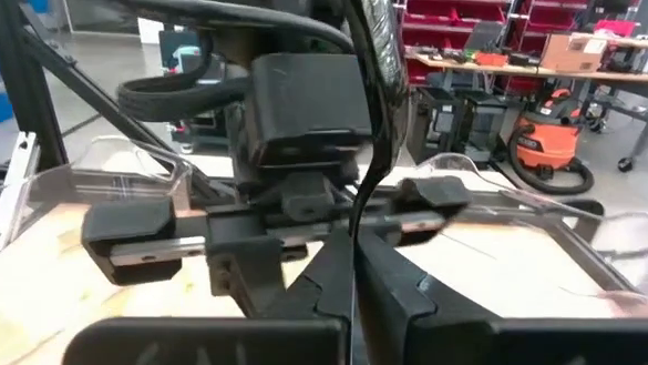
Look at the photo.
1. closer to camera: the point at (133, 42) or the point at (120, 155)?
the point at (120, 155)
2. Is the distance from the camera to the point at (565, 28) greater than the distance to the point at (413, 156)?
yes
3. What distance is the point at (28, 289) from the camera at?
approximately 0.36 m
4. Camera-to-point at (497, 166) range?
approximately 2.82 m
